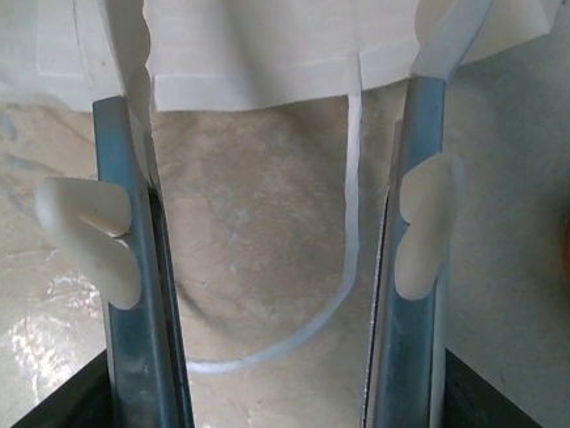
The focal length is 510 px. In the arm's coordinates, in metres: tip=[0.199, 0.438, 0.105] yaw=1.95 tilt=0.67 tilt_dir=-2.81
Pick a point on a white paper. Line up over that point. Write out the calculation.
White paper: pixel (266, 0)
Going straight down, the gripper lands at: (266, 330)
Error right in the image ≈ 0.001 m
Error up in the image ≈ 0.131 m
Image right, in the arm's axes = (cos(yaw), sin(yaw)) = (cos(1.95), sin(1.95)) = (-0.370, 0.929)
Image up, in the arm's axes = (-sin(yaw), cos(yaw)) = (-0.929, -0.370)
Move = error right × image right + error up × image up = 0.001 × (-0.370, 0.929) + 0.131 × (-0.929, -0.370) = (-0.122, -0.048) m
Target = tip + move = (0.199, 0.438) + (-0.122, -0.048) = (0.077, 0.390) m
Distance to move = √((-0.122)² + (-0.048)²) = 0.131 m
Already lined up (within 0.02 m)? 0.131 ≥ 0.02, so no
